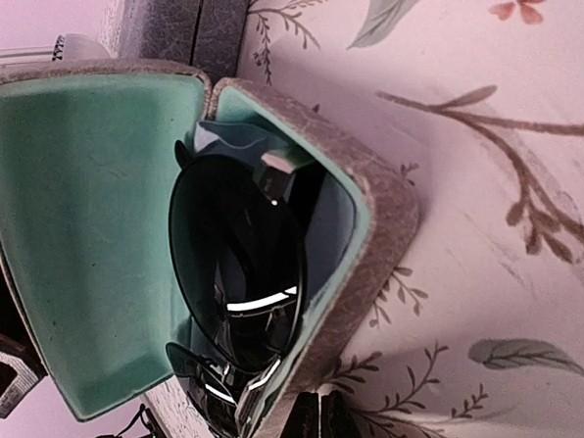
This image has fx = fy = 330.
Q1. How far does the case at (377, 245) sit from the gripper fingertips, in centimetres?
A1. 6.2 cm.

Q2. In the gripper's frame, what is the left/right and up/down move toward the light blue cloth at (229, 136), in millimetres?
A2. 22 mm to the left, 76 mm up.

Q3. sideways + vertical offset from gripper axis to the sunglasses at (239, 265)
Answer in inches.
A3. 0.8 in to the left, 1.9 in up.

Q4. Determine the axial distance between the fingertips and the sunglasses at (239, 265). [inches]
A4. 0.2 in.

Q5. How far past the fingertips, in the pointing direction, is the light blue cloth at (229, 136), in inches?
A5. 0.6 in.

